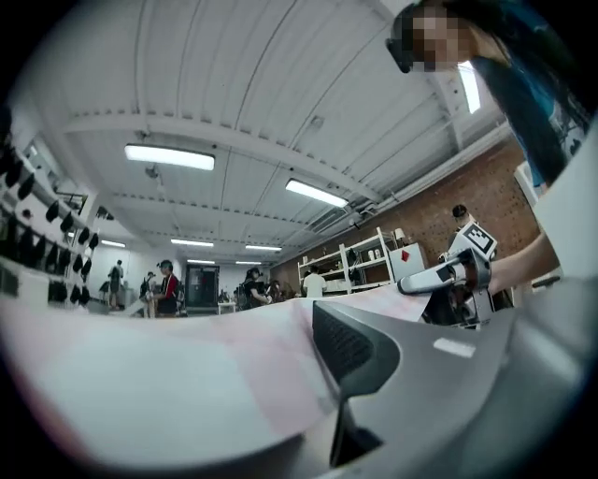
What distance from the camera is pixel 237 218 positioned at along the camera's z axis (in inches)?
126.39

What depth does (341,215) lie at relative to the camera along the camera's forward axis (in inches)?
122.47

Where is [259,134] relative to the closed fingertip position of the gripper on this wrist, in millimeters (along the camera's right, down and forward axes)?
(-499, -1274, 1378)

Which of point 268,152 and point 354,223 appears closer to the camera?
point 268,152

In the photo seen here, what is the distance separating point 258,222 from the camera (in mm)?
3491

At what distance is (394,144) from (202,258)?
594.5 cm

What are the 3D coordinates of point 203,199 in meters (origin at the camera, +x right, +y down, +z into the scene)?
(-1.890, -0.672, 2.428)

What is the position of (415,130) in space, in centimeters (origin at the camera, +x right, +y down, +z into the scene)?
(167.4, -149.6, 141.7)

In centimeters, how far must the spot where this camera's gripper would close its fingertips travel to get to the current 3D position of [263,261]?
512.4

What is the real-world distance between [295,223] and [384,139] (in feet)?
8.994

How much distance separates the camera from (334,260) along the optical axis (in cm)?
376.4

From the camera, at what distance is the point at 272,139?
5.210 ft

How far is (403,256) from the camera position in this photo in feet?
6.477

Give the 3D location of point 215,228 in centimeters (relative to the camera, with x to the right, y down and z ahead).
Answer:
(-231.5, -14.2, 355.9)

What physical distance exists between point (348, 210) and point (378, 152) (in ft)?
4.560

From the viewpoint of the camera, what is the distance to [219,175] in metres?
1.984

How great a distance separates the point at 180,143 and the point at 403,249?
11.807ft

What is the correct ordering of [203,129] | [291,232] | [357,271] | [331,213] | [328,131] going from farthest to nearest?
[291,232]
[331,213]
[357,271]
[328,131]
[203,129]

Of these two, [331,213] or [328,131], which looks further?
[331,213]

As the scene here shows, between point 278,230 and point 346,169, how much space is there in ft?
8.429

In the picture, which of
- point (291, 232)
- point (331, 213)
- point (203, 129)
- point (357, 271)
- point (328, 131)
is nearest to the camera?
point (203, 129)

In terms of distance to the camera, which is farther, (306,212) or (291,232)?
(291,232)

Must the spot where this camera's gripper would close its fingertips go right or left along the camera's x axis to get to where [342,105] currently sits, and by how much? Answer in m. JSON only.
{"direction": "right", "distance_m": 0.474}

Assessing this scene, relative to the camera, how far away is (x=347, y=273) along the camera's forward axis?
2.853 m

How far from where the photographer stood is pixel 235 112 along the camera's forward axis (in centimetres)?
118.2

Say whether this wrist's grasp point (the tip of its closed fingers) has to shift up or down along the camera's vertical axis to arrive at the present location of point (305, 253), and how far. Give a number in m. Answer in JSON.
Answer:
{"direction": "down", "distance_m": 0.637}

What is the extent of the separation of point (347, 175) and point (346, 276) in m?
2.018
